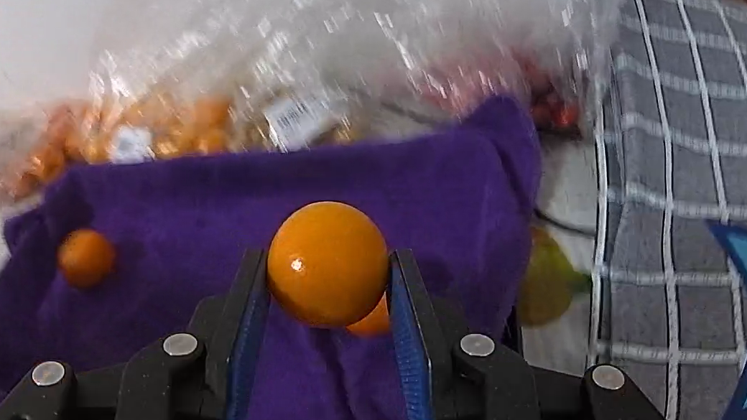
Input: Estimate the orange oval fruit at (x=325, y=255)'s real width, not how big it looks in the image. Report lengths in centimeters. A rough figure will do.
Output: 3
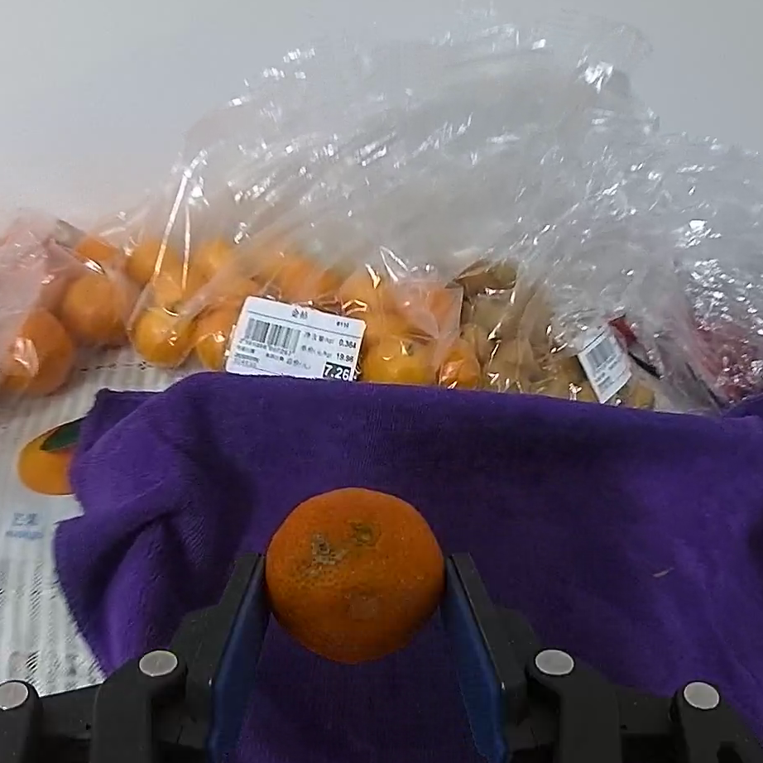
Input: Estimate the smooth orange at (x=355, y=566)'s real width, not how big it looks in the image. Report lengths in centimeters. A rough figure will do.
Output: 4
